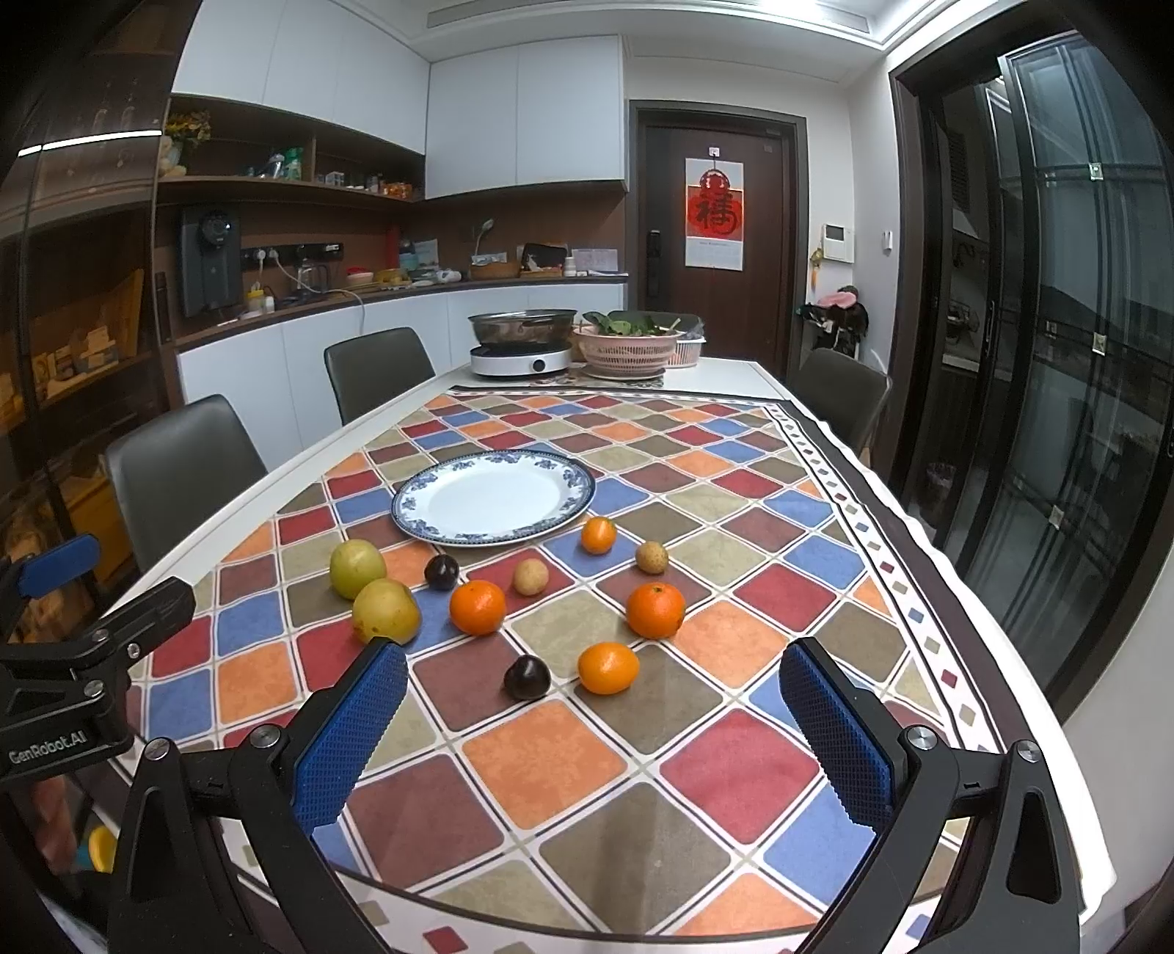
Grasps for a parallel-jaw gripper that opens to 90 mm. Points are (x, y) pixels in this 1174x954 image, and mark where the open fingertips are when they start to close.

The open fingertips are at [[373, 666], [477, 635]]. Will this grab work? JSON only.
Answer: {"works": false, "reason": "finger_hits_object"}

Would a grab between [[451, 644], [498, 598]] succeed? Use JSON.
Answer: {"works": true}

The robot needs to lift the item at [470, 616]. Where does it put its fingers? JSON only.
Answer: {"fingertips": [[430, 636], [531, 608]]}

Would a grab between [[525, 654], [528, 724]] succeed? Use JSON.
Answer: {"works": true}

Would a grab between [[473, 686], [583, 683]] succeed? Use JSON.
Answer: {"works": false, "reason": "blocked"}

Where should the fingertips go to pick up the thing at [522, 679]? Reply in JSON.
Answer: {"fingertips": [[500, 673], [562, 690]]}

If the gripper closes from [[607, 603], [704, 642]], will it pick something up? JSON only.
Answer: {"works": true}

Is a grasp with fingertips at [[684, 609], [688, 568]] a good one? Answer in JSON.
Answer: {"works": false, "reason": "finger_hits_object"}

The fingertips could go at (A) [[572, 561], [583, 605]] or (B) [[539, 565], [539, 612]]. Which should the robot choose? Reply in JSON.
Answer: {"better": "B", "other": "misses"}

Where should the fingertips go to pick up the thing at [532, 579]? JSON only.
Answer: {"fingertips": [[492, 579], [569, 597]]}

